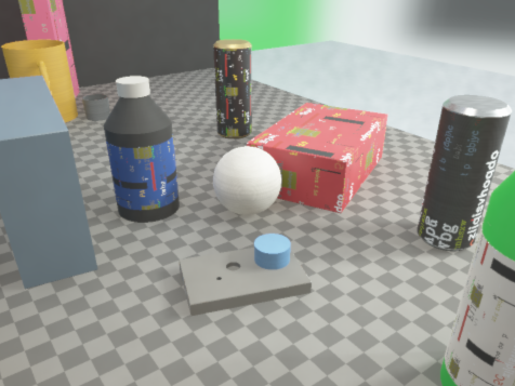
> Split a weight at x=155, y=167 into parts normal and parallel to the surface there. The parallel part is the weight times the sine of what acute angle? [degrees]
Approximately 90 deg
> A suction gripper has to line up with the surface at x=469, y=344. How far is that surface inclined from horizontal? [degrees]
Approximately 90 deg
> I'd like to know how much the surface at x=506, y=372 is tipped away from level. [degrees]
Approximately 90 deg
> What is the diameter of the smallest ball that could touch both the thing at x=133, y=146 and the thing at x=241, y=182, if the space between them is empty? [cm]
Approximately 3.9 centimeters
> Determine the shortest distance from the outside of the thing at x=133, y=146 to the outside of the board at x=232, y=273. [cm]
Approximately 9.1 centimeters
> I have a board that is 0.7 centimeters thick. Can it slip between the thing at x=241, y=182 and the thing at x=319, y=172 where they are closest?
Nope
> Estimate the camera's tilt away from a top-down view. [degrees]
Approximately 63 deg
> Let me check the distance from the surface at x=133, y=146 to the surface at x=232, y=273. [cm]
Approximately 15.6 centimeters
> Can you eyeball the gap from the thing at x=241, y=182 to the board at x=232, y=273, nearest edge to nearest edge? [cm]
Approximately 5.4 centimeters
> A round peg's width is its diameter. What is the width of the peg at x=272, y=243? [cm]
Approximately 3.1 centimeters
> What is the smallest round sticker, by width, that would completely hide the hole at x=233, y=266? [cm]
Approximately 1.2 centimeters
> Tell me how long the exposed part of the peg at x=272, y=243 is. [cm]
Approximately 1.6 centimeters
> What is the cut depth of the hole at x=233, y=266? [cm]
Approximately 0.4 centimeters
